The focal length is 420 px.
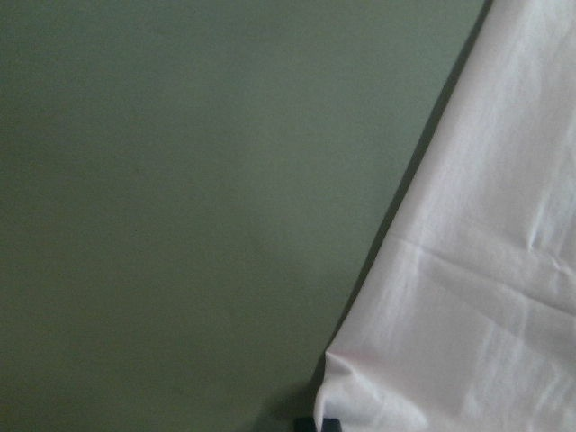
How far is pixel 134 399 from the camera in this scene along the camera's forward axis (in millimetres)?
173

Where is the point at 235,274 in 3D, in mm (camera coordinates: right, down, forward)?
(-23, 24, 180)

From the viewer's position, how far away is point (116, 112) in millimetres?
188

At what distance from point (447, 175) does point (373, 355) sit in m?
0.085

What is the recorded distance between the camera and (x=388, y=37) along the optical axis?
0.635ft

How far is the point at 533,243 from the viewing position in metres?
0.181

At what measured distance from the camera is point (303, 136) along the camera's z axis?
0.188m

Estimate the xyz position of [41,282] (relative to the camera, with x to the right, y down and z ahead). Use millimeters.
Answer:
(-105, 27, 178)

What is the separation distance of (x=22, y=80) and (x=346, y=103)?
147mm

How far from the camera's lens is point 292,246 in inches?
7.15

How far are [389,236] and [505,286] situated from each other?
54 millimetres

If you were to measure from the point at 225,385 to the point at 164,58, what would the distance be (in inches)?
5.79

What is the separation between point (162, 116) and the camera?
0.616ft

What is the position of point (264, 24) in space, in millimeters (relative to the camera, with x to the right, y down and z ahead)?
(-11, -90, 193)

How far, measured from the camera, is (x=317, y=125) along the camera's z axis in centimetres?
18.8

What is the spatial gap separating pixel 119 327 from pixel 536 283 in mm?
179

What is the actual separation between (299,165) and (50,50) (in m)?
0.125

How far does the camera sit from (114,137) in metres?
0.186
